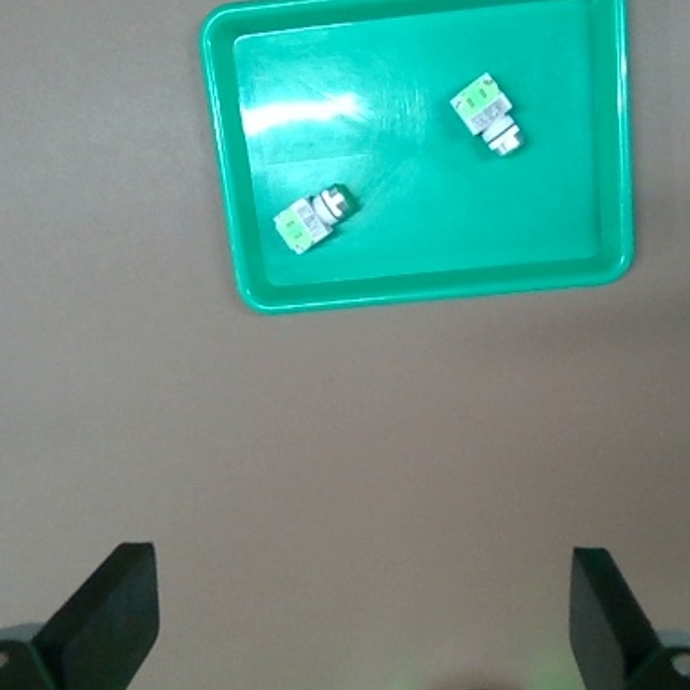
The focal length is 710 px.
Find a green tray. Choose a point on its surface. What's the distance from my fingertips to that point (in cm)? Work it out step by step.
Where the fingertips would meet: pixel (364, 589), depth ~ 16.4 cm
Green tray: pixel (333, 84), depth ~ 58.6 cm
Forward = object depth - fingertip depth = 58.6 - 16.4 = 42.2 cm
Right of the fingertips ~ -5.3 cm
Down from the fingertips ~ -26.2 cm
Total distance = sqrt(forward**2 + right**2 + down**2) = sqrt(42.2**2 + (-5.3)**2 + (-26.2)**2) = 50.0 cm
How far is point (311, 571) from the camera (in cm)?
69.5
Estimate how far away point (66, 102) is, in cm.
59.6
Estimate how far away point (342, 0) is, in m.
0.553
